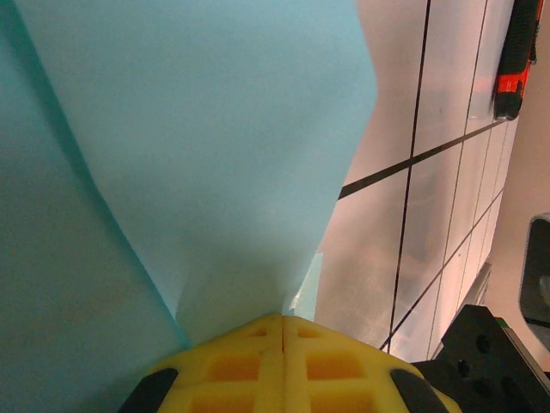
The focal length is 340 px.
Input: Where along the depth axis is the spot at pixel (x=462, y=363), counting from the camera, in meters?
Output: Somewhere near 0.133 meters.
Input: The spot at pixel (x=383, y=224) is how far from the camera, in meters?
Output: 0.148 meters, roughly.
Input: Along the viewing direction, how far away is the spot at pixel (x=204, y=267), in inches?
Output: Looks like 2.9 inches.
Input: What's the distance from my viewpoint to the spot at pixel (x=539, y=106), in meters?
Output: Around 0.463 meters.
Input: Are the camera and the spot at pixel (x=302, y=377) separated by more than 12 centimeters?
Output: Nope.
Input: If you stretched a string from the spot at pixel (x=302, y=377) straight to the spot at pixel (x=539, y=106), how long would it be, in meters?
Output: About 0.566 meters.
